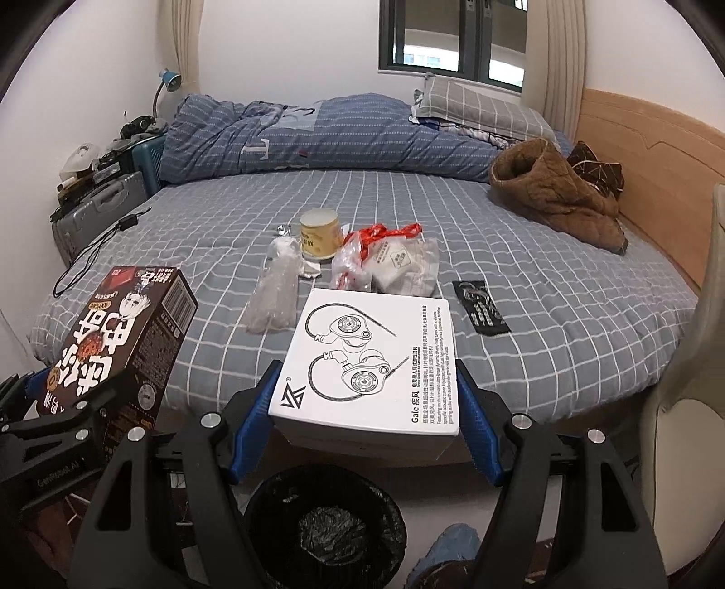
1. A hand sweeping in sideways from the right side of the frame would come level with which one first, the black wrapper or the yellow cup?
The black wrapper.
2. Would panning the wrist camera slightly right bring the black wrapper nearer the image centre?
Yes.
